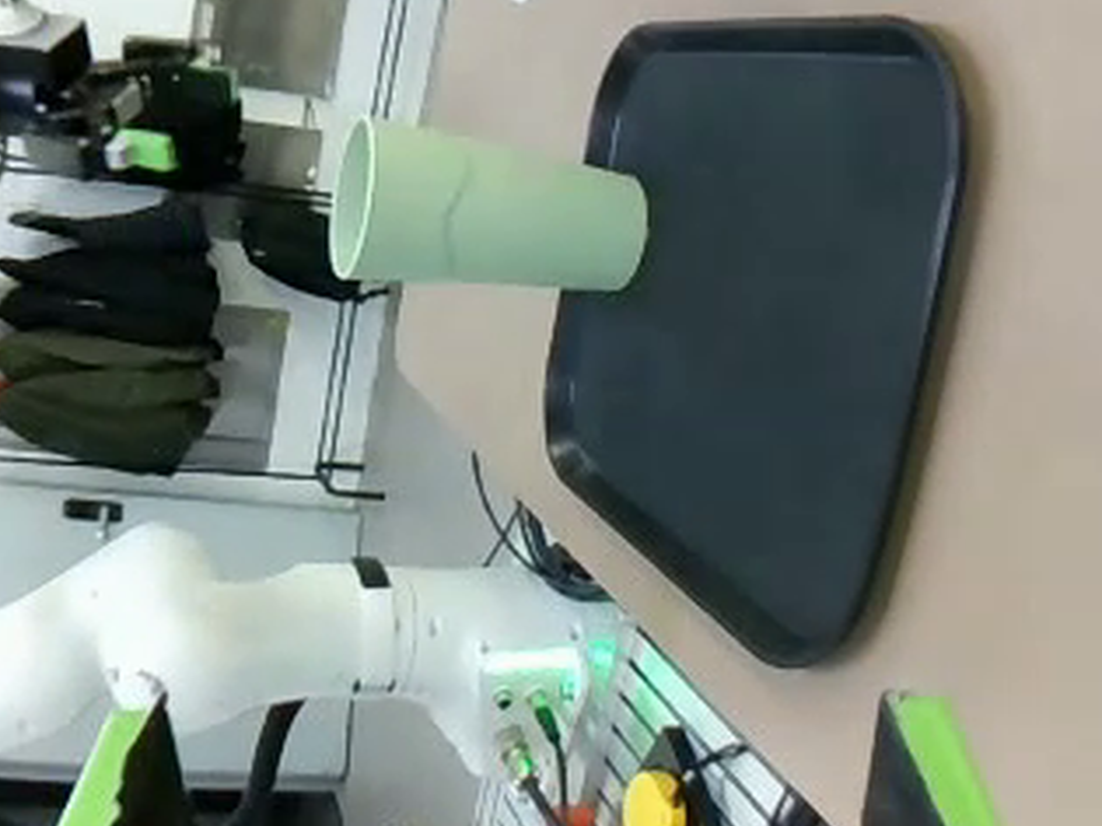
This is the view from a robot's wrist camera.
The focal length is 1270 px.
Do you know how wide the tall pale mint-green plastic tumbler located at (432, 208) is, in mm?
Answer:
Maybe 71 mm.
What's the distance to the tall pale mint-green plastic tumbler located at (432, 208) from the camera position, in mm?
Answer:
628 mm from the camera.
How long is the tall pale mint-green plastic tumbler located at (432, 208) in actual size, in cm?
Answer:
Maybe 17.3 cm.
